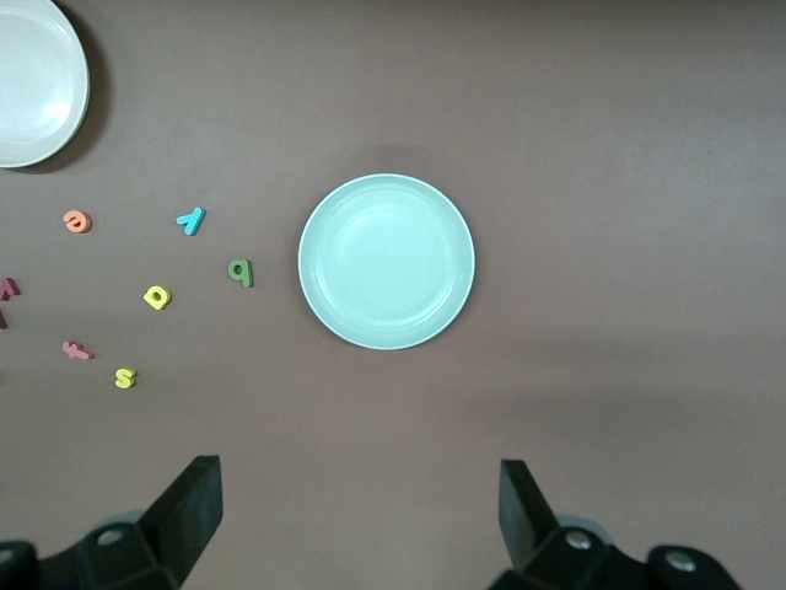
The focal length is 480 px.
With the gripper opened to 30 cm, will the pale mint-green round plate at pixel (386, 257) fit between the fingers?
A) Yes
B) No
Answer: A
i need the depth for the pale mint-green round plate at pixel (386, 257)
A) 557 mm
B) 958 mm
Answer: A
